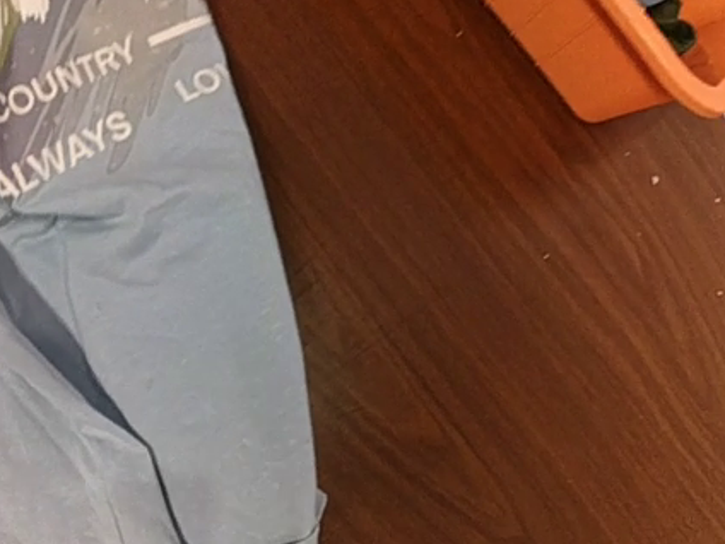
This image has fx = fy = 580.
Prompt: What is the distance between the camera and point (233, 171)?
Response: Approx. 0.237 m.

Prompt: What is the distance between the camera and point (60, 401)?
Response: Approx. 0.208 m.

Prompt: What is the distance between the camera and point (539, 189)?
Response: Approx. 0.338 m.

